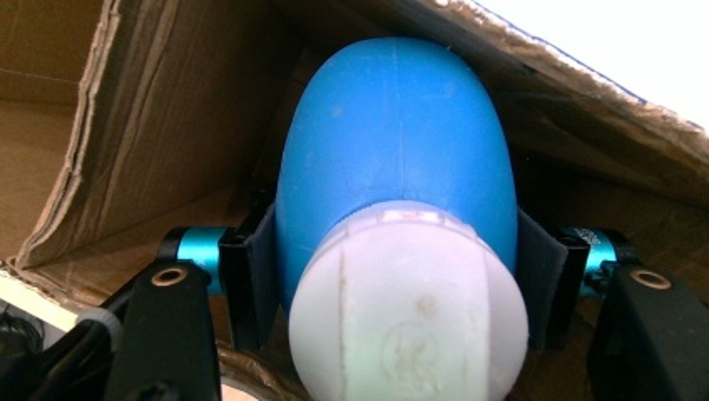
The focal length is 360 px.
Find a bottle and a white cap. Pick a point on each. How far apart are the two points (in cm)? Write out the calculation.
Bottle: at (402, 301), depth ≈ 5.3 cm
White cap: at (407, 329), depth ≈ 5.2 cm
Gap across the image ≈ 0.4 cm
Depth gap = 5.3 - 5.2 = 0.1 cm
Straight-line distance = √(gap across the image² + depth gap²) = √(0.4² + 0.1²) = 0.4 cm
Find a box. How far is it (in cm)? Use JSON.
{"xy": [151, 89], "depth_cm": 9.8}
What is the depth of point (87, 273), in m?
0.093
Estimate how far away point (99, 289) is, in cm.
9.2
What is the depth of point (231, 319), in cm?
8.1
